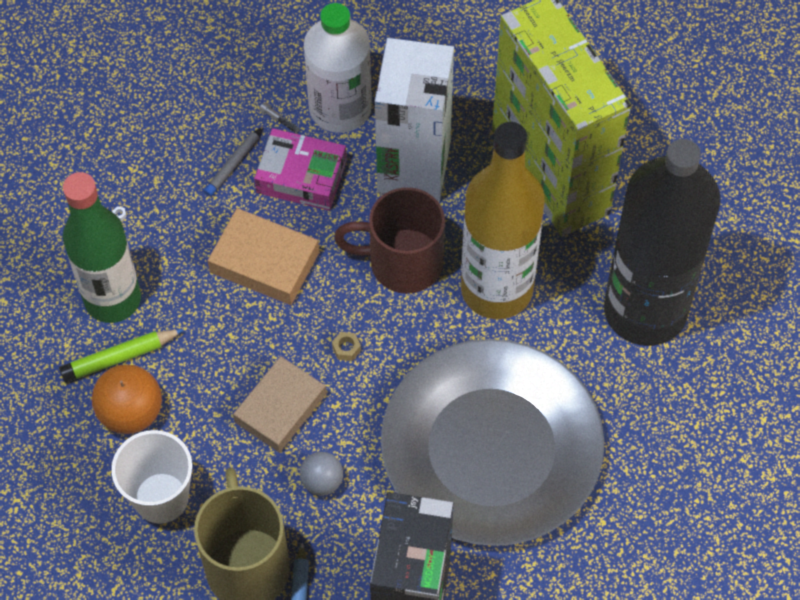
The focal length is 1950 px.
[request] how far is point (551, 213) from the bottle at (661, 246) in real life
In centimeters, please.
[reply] about 26 centimetres
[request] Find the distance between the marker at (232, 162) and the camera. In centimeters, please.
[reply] about 210 centimetres
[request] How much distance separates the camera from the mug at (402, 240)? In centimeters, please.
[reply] about 206 centimetres
